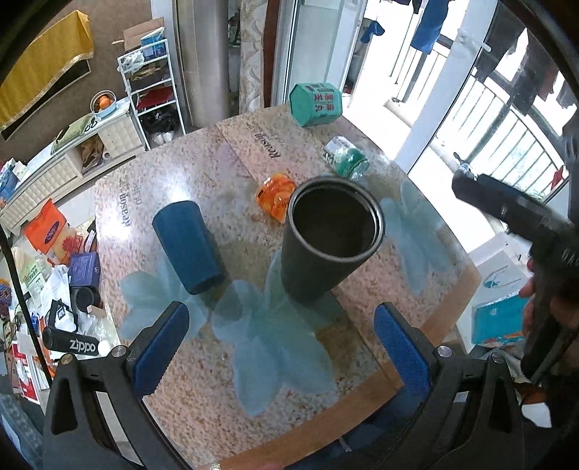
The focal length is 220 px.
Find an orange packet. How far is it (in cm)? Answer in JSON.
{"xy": [275, 197], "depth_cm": 30.8}
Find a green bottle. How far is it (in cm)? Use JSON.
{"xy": [347, 159], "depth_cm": 36.3}
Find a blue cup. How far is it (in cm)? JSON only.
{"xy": [186, 246], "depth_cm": 26.0}
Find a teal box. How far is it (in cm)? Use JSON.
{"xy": [316, 103], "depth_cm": 40.7}
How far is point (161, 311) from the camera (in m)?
0.273
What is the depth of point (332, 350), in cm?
27.5
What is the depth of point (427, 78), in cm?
163.5
